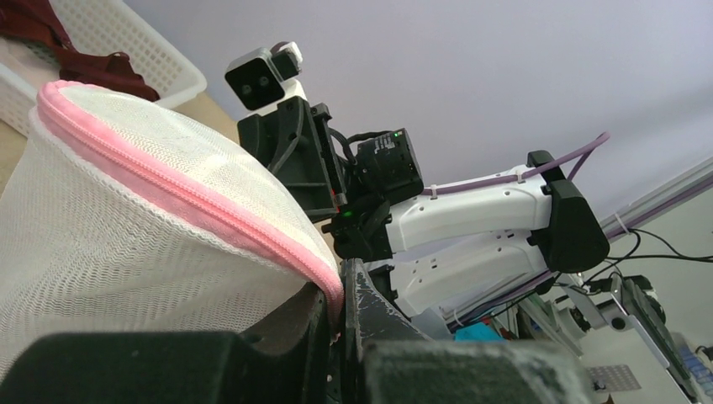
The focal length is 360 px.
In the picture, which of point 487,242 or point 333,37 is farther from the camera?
point 333,37

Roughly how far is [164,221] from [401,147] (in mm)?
259

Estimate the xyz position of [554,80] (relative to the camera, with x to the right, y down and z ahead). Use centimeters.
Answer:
(33.4, -21.6, 62.1)

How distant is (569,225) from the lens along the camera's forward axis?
1.238ft

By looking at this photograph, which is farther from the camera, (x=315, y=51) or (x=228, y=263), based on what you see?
(x=315, y=51)

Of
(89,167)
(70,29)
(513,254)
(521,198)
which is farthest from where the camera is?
(70,29)

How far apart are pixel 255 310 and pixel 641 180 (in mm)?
760

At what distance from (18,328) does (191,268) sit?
69 mm

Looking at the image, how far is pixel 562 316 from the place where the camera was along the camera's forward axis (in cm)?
129.0

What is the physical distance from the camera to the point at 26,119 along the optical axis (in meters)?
0.397

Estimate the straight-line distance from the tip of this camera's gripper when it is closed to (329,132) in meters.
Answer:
0.188

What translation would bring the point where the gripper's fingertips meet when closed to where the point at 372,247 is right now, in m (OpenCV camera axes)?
(0.019, 0.021, 0.250)

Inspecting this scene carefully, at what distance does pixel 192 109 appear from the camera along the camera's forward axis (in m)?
0.684

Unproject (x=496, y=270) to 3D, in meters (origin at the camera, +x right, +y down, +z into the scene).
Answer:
(0.167, 0.081, 0.447)

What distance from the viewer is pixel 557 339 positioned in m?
0.034

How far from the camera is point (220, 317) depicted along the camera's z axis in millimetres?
142

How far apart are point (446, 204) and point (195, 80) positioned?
1.472 feet

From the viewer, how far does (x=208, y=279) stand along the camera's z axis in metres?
0.133

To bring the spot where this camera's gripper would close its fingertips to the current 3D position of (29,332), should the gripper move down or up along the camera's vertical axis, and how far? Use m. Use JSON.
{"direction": "down", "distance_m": 0.022}

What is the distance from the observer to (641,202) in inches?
25.25

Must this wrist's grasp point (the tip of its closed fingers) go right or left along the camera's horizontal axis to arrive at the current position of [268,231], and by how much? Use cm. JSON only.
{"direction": "left", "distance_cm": 2.4}

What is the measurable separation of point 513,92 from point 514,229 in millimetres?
319

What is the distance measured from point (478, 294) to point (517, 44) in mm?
526

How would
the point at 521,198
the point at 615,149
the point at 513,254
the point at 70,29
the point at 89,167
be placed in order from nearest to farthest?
the point at 89,167, the point at 521,198, the point at 513,254, the point at 70,29, the point at 615,149

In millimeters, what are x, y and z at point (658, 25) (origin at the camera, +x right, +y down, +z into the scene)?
(466, -282, 561)

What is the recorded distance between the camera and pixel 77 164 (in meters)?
0.120

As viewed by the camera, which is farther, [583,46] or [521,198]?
[583,46]
